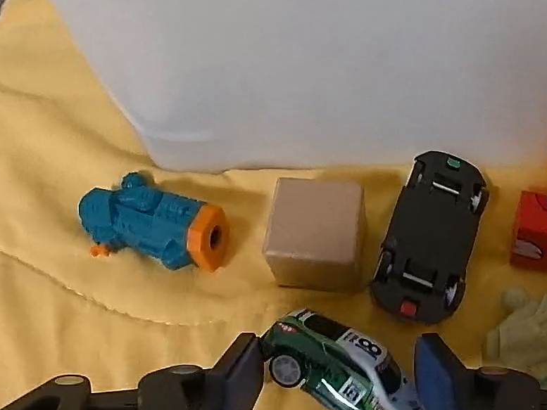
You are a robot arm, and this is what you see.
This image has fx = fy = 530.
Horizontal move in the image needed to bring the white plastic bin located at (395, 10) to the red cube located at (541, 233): right.
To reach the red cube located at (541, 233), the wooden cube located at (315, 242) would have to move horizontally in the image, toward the right.
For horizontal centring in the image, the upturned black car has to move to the left.
